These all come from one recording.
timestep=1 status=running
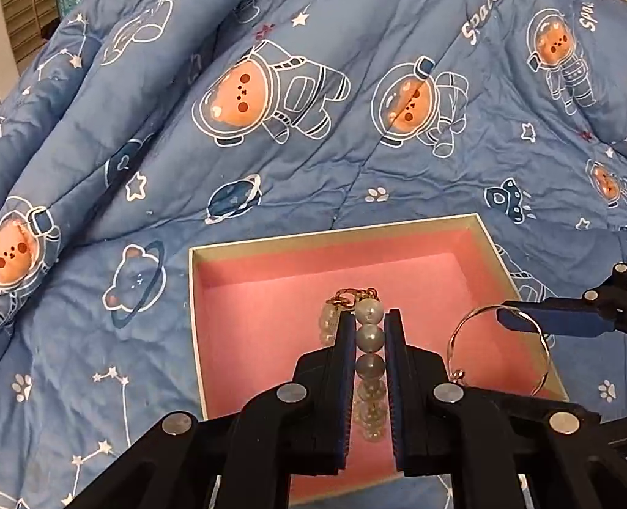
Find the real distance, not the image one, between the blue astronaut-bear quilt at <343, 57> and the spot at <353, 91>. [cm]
3.4
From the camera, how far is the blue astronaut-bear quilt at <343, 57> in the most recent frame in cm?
24.3
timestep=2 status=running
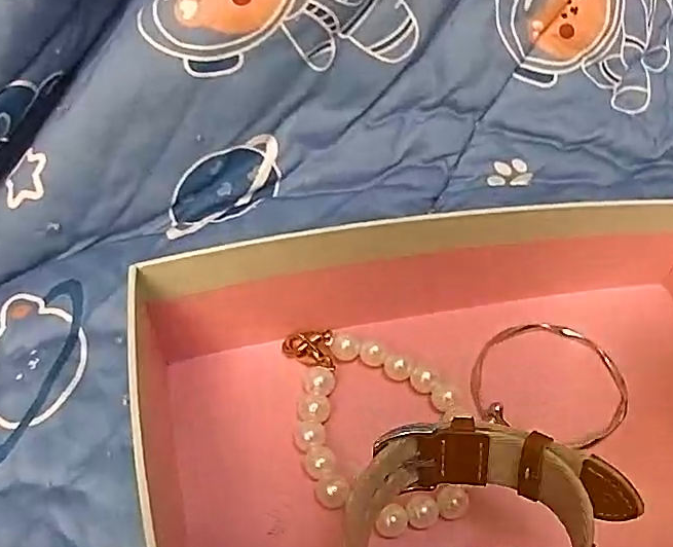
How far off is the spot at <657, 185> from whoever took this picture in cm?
27.4
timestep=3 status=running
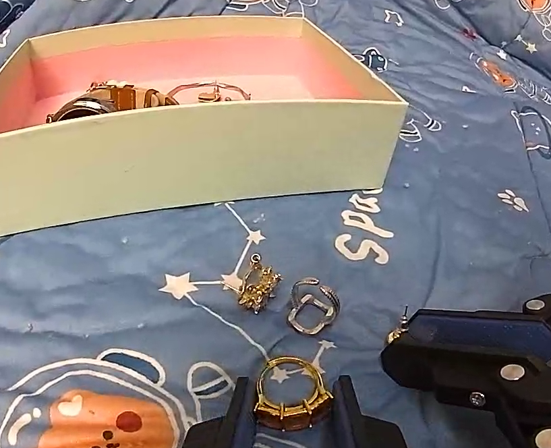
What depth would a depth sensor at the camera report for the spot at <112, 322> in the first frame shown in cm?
22.8
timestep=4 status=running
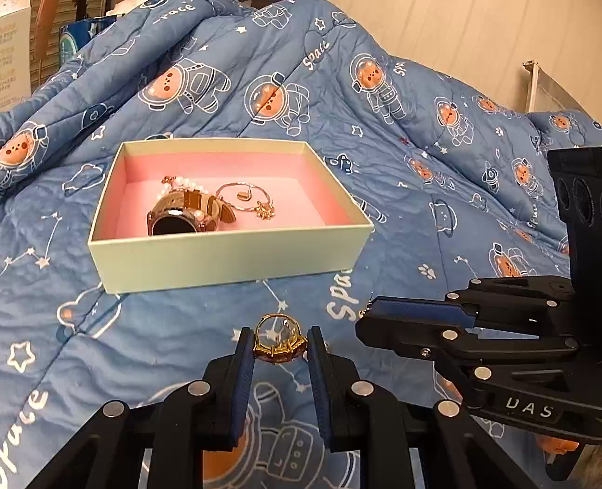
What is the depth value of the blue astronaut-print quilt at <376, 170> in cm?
42.3
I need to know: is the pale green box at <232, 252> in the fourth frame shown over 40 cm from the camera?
no
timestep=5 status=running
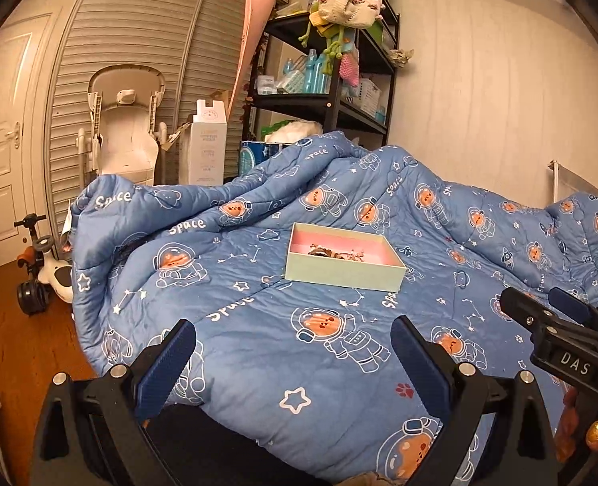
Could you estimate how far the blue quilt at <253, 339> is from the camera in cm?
24.9
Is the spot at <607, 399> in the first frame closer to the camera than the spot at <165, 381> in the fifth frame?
no
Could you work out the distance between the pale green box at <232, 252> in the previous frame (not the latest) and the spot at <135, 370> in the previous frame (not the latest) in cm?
9.6
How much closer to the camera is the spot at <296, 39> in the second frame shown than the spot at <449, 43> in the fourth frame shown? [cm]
72.2
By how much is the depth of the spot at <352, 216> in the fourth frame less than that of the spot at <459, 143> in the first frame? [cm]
8.9
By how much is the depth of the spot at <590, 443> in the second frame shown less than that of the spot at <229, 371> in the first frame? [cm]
4.0
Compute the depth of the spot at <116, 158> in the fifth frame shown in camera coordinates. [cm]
100.8
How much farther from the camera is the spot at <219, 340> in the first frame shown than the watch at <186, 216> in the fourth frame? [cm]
5.1
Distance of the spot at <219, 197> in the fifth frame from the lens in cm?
50.7
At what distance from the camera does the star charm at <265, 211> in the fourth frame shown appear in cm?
27.1
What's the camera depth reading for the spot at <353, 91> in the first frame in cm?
27.1
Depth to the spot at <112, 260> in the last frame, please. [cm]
32.6
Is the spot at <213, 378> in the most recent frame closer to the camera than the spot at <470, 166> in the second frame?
yes
